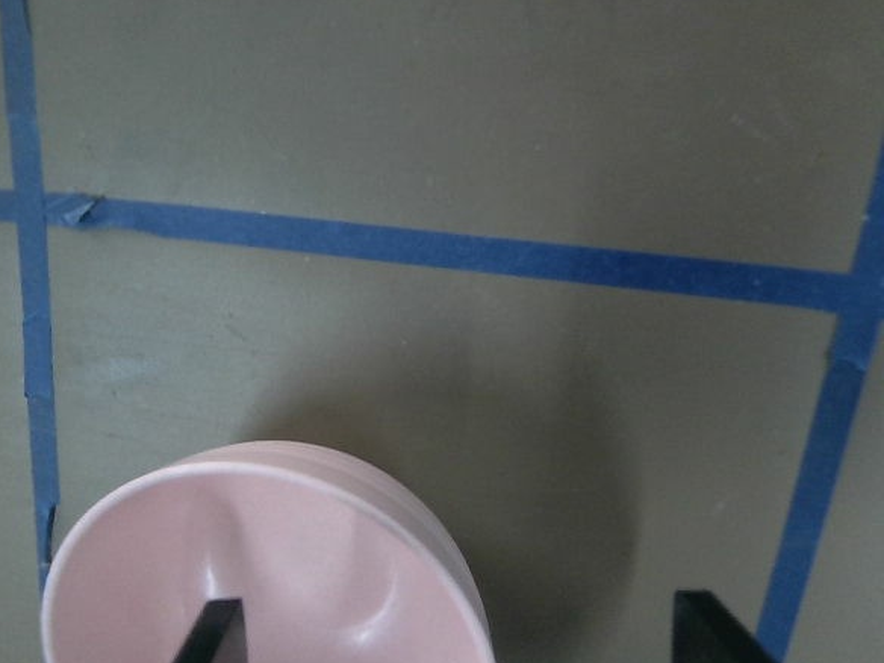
**State the distance between the gripper fingertips and the small pink bowl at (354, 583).
(A) 10 cm
(B) 3 cm
(C) 7 cm
(D) 4 cm**
(C)

